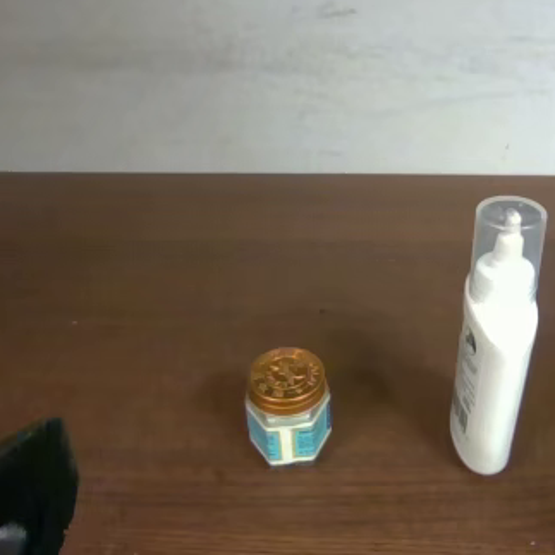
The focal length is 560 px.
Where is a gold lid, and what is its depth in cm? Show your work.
Pixel: (287, 385)
Opposite edges: (250, 381), (325, 381)
Size in the image = 325 - 250 = 75 px
Physical size: about 3.8 cm
Depth = focal length * physical size / size in the image = 560 * 3.8 / 75 = 28.4 cm
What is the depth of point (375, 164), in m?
0.629
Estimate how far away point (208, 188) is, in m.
0.606
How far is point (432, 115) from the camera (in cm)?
59.8
